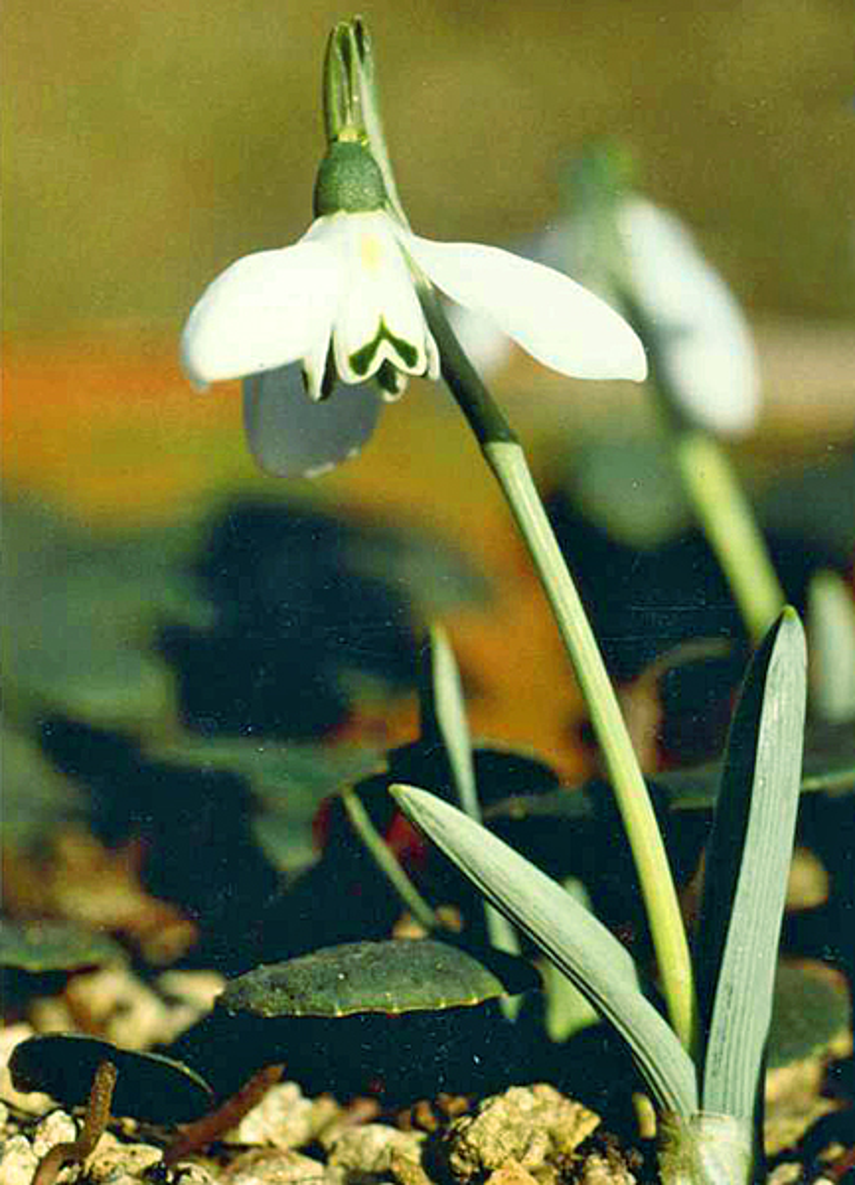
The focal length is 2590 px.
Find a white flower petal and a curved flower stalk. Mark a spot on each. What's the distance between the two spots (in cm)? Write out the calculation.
White flower petal: pixel (536, 309), depth ≈ 21.3 cm
Curved flower stalk: pixel (395, 342), depth ≈ 20.8 cm
Gap across the image ≈ 1.2 cm
Depth gap = 21.3 - 20.8 = 0.5 cm
Distance = √(gap across the image² + depth gap²) = √(1.2² + 0.5²) = 1.3 cm
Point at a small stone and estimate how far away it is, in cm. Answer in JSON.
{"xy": [518, 1134], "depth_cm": 23.6}
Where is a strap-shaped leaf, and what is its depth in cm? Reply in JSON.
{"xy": [751, 869], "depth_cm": 22.2}
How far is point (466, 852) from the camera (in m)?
0.219
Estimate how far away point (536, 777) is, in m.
0.263
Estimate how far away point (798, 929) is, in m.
0.278
